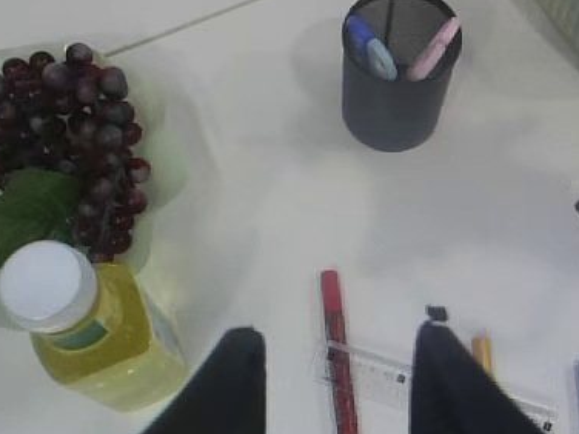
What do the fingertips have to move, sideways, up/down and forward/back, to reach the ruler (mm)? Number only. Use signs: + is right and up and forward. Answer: [34, -246, 339]
